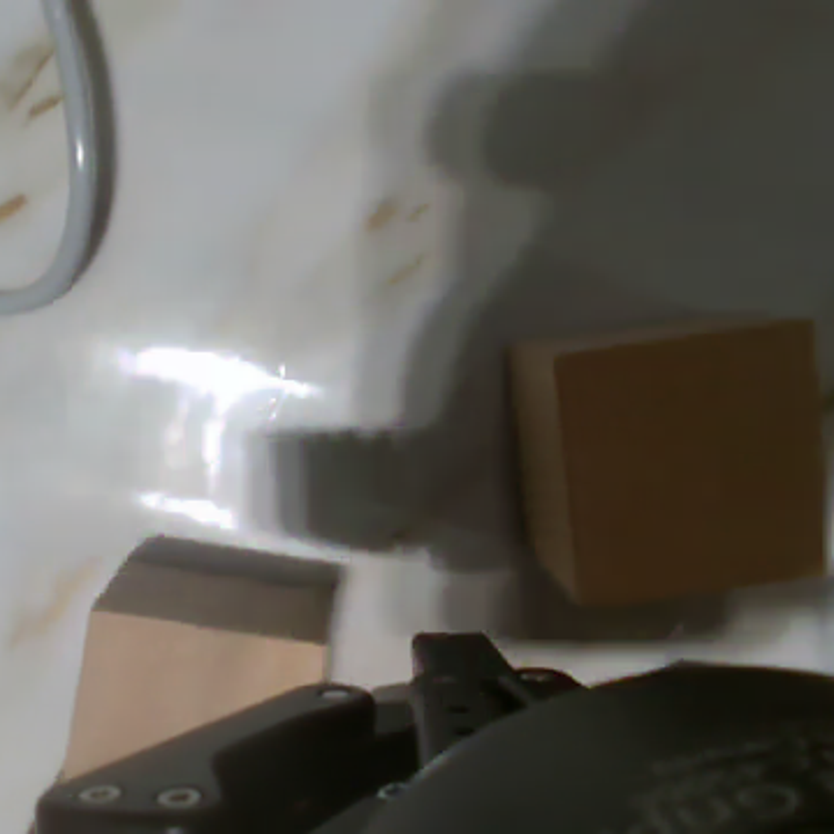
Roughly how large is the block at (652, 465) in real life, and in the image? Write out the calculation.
Physical size ≈ 7.4 cm
Edges: (521, 479), (821, 448)
Apparent size = √((821 - 521)² + (479 - 448)²) = 302 px
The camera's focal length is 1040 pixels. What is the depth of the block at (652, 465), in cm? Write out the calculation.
Depth = focal length · physical size / apparent size = 1040 · 7.4 / 302 = 25.5 cm
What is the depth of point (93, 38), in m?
0.29
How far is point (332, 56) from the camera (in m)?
0.29
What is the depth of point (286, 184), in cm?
29.6
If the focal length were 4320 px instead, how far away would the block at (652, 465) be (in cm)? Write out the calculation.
Depth = focal length · physical size / apparent size = 4320 · 7.4 / 302 = 105.9 cm
